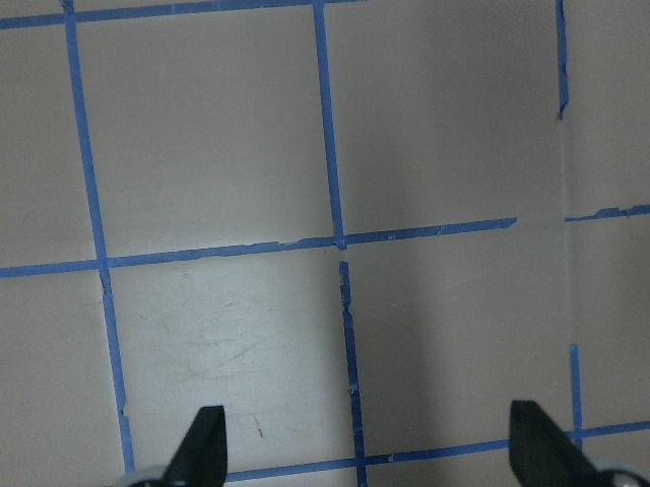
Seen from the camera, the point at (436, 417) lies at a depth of 504 millimeters.
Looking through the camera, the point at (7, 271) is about 467 millimeters away.
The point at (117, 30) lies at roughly 454 millimeters from the camera.
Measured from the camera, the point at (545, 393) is 509 millimeters away.
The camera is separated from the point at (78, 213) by 466 millimeters.
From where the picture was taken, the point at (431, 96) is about 476 millimeters away.
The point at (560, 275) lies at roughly 499 millimeters from the camera.
